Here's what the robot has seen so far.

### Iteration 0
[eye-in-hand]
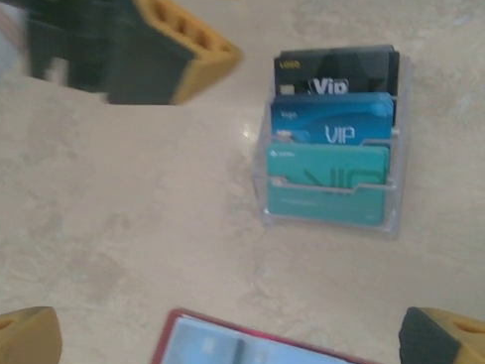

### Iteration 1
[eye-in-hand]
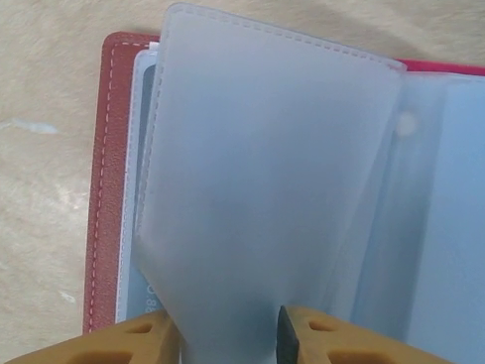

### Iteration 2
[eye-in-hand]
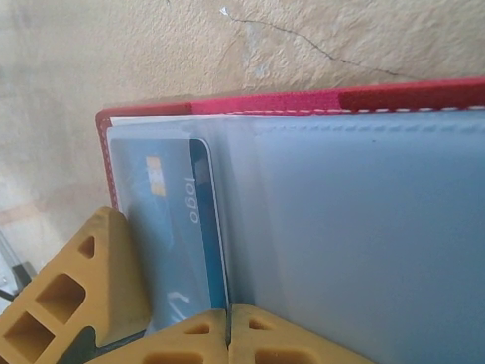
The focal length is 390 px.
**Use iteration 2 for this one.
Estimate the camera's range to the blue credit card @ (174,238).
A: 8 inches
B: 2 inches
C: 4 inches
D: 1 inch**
C: 4 inches

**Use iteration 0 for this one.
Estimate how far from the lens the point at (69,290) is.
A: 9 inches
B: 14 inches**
B: 14 inches

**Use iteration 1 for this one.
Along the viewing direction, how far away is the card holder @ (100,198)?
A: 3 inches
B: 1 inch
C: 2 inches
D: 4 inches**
D: 4 inches

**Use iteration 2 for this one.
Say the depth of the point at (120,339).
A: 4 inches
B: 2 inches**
A: 4 inches

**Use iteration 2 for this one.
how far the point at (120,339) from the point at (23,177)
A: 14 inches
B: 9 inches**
B: 9 inches

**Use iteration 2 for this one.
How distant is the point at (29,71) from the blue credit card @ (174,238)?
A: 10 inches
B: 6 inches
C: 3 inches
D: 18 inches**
B: 6 inches

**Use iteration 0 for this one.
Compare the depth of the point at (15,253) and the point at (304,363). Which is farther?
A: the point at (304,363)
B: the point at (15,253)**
B: the point at (15,253)

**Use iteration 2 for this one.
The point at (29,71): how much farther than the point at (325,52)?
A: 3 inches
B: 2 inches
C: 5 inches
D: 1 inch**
C: 5 inches

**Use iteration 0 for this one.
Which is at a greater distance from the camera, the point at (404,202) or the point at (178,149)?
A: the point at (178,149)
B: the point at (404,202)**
A: the point at (178,149)

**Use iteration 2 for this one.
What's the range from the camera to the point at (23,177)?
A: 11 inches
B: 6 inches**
A: 11 inches

